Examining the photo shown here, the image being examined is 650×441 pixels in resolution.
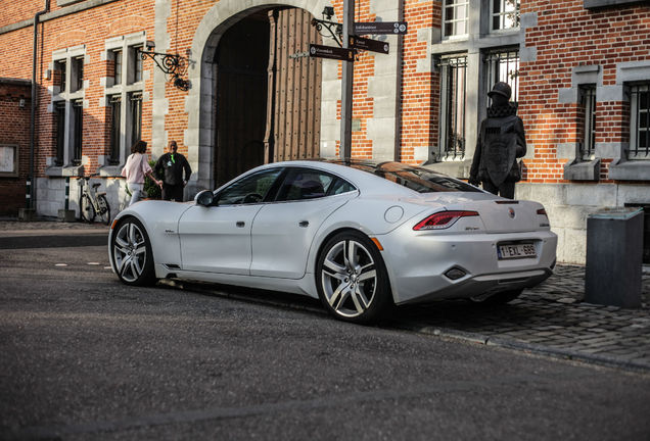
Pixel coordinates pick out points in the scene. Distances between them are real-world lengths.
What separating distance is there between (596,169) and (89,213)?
1458 cm

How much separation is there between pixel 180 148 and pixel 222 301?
39.2 ft

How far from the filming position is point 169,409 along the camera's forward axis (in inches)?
160

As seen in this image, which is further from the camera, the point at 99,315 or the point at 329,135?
the point at 329,135

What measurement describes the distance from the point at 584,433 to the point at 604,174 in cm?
832

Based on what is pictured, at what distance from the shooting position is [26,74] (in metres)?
26.1

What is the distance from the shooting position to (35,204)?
2541cm

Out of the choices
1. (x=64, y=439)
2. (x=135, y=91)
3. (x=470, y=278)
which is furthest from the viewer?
(x=135, y=91)

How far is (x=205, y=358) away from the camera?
5.20 metres

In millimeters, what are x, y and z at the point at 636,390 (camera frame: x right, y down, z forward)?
(1721, 941, 4711)

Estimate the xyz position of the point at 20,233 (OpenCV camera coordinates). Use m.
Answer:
(-6.05, 0.25, 16.94)

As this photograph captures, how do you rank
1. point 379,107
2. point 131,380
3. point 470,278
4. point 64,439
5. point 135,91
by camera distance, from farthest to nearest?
point 135,91 → point 379,107 → point 470,278 → point 131,380 → point 64,439

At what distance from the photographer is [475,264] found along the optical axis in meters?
6.40

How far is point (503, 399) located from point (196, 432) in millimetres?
1624

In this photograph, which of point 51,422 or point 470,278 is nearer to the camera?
point 51,422

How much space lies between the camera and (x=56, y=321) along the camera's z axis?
21.0 feet

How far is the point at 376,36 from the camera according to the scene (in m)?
14.6

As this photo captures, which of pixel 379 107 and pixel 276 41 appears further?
pixel 276 41

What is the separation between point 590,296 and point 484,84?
6.12 m

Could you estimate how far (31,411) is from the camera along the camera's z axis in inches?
156

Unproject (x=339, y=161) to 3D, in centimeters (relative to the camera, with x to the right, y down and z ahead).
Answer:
(13, -53, 770)

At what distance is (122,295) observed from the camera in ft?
26.6

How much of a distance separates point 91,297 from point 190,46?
481 inches
